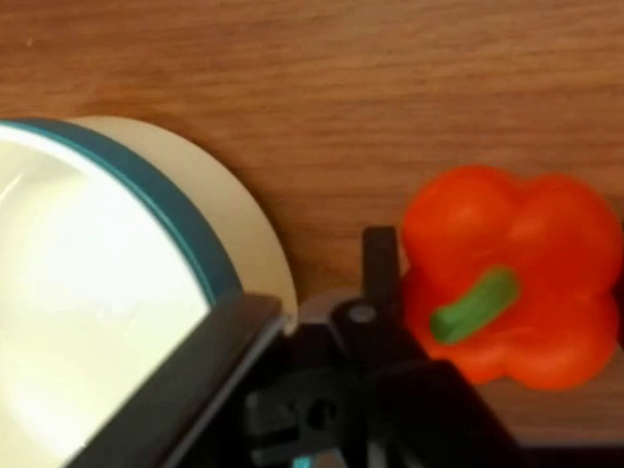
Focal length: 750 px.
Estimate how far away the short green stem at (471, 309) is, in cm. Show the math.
Real size ~ 2.0 cm
Opposite edges: (434, 337), (515, 277)
Size in the image = sqrt((515 - 434)**2 + (337 - 277)**2) = 101 px
Depth = focal length * real size / size in the image = 750 * 2.0 / 101 = 14.9 cm
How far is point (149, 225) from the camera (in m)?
0.16
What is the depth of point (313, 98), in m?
0.23
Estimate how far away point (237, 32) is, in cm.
22.8
